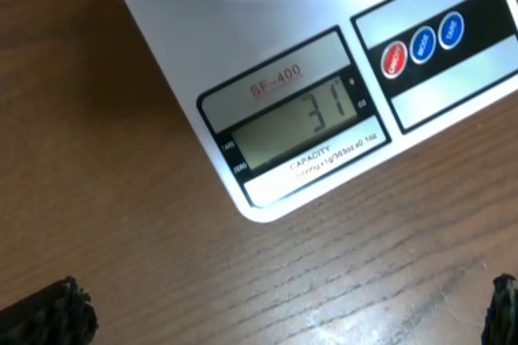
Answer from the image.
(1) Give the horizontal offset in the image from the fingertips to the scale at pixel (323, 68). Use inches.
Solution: 0.6 inches right
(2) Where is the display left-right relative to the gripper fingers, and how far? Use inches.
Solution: 0.3 inches right
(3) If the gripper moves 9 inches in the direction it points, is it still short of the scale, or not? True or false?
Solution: false
